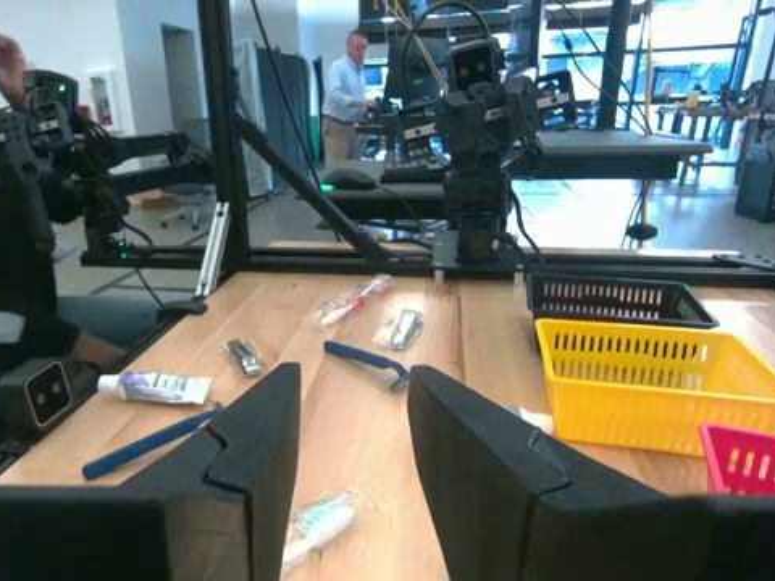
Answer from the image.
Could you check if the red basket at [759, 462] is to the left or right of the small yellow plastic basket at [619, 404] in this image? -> Right
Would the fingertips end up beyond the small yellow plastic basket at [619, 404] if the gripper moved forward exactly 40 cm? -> Yes
